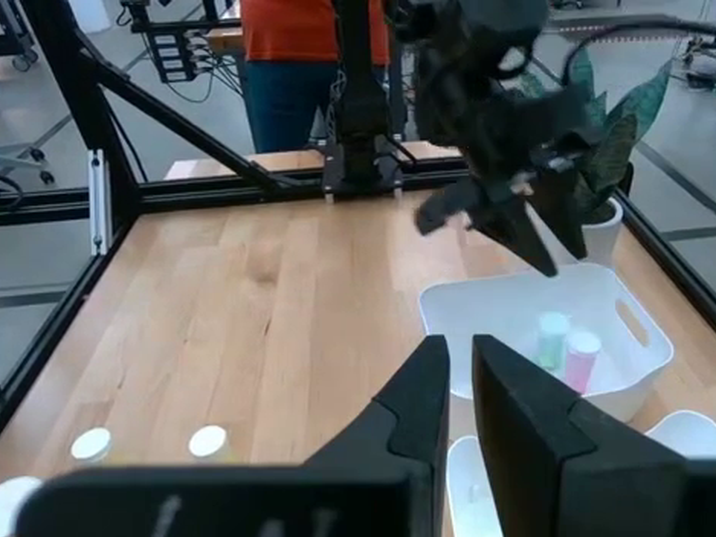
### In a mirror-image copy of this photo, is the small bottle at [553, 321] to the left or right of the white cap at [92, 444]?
left

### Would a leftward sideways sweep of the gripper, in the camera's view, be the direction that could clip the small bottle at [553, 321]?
no

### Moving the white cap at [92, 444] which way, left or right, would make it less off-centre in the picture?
right

